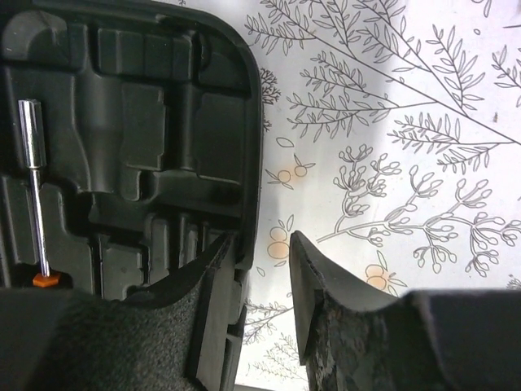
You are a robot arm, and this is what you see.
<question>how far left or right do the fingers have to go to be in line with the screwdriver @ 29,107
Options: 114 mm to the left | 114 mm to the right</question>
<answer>114 mm to the left</answer>
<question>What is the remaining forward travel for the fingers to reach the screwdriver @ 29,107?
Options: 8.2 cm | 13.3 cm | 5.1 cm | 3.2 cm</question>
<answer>5.1 cm</answer>
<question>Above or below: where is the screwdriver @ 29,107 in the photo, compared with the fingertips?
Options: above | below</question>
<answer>above</answer>
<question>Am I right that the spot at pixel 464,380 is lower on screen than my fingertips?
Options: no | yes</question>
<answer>yes</answer>
